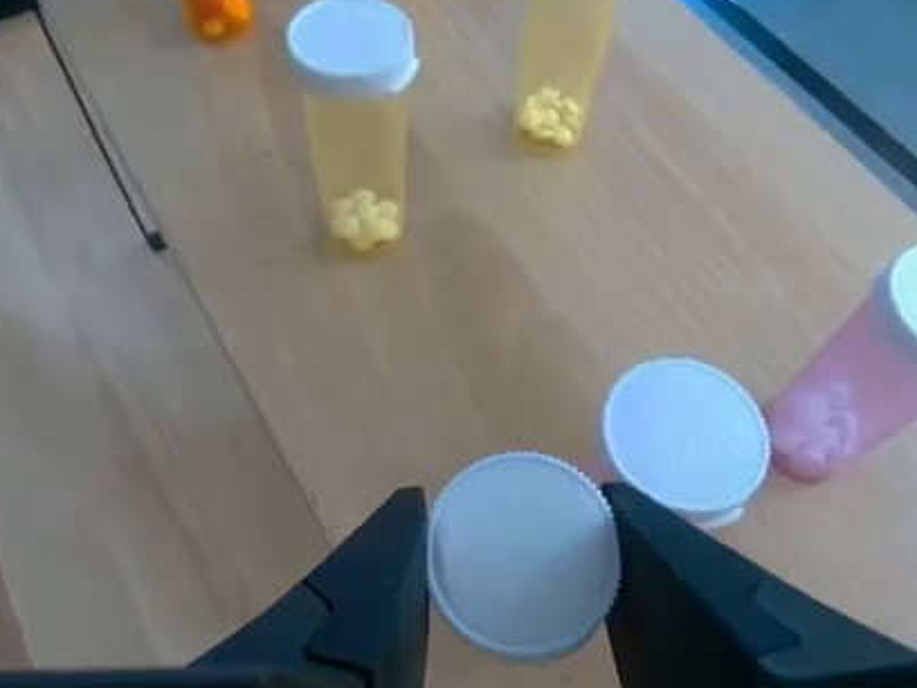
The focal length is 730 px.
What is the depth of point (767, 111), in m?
0.23
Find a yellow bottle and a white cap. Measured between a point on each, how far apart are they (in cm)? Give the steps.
Yellow bottle: at (351, 32), depth ≈ 15.0 cm
White cap: at (520, 522), depth ≈ 9.3 cm
Gap in the image plane ≈ 9.6 cm
Depth gap = 15.0 − 9.3 = 5.7 cm
Straight-line distance = √(gap in the image plane² + depth gap²) = √(9.6² + 5.7²) = 11.2 cm
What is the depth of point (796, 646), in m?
0.06
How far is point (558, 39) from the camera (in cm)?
18.9
